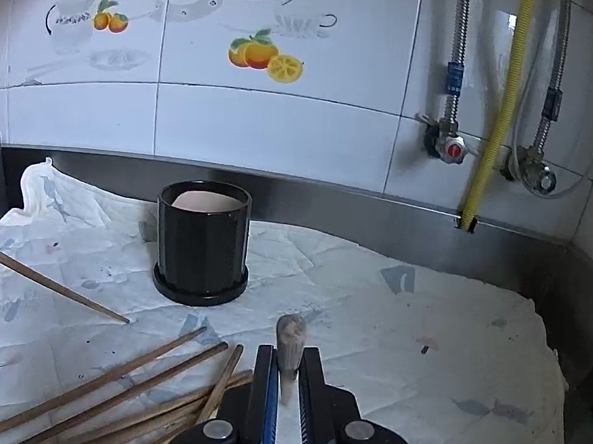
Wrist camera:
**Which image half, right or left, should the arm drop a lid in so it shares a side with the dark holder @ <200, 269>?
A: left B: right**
A

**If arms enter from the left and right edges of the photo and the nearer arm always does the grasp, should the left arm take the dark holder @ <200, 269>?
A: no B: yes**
B

